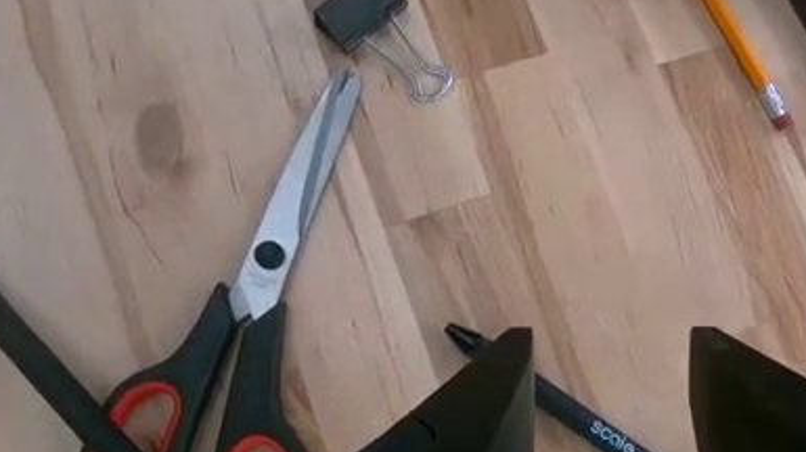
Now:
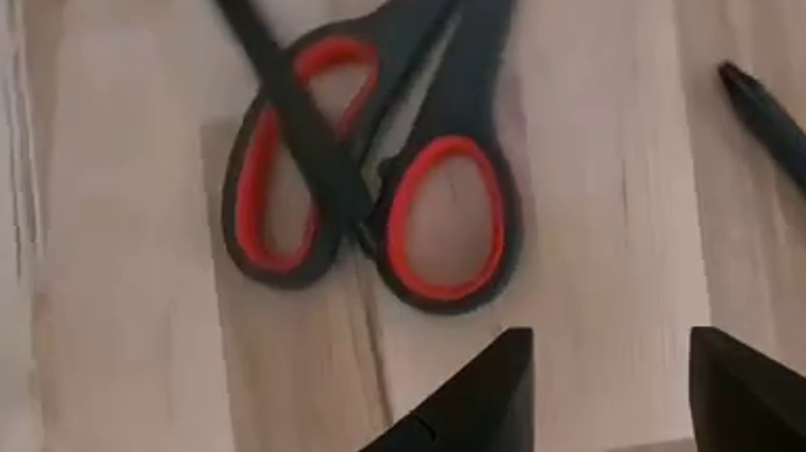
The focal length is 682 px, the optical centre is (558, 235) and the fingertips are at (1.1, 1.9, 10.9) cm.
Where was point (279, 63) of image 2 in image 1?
[96, 416]
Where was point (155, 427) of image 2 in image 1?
out of view
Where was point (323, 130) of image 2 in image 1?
out of view
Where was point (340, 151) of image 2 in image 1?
out of view
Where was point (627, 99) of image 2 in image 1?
[384, 367]
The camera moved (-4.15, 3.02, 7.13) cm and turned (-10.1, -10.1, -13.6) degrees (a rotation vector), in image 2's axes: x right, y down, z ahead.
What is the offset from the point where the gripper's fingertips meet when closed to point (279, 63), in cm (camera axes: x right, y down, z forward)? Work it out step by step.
Same point in image 1: (96, 416)
Lens distortion: small
With the camera's turn undone = (96, 416) rotated by (10.1, 10.1, 13.6) degrees = (247, 195)
Disparity in y = 195 − 63 = 132 px
Pixels from centre = 195 − 235 = -40 px
Depth = (focal length × move down − pixels from centre × move ahead) ÷ disparity = (682 × 3.02 − (-40) × 7.13) ÷ 132 = (2059.64 − (-285.2)) ÷ 132 = 2344.84 ÷ 132 = 17.8 cm
Right of the camera = (x − centre x) × depth ÷ focal length = (279 − 558) × 17.8 ÷ 682 = -7.3 cm
Down from the camera = (y − centre y) × depth ÷ focal length = (63 − 235) × 17.8 ÷ 682 = -4.5 cm
From the fingertips = (right, down, depth) − fingertips = (-7.3, -4.5, 17.8) − (1.1, 1.9, 10.9) = (-8.4, -6.4, 6.9) cm
Would the fingertips close on that exact spot? no
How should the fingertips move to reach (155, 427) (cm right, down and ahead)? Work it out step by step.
Same point in image 1: out of view, so can't triangulate
Depth ≈ 18.0 cm
Right of the camera ≈ -10.8 cm
Down from the camera ≈ 5.2 cm
From the fingertips = (right, down, depth) − fingertips = (-10.8, 5.2, 18.0) − (1.1, 1.9, 10.9) = (-11.9, 3.3, 7.1) cm
Would the fingertips close on that exact spot? no
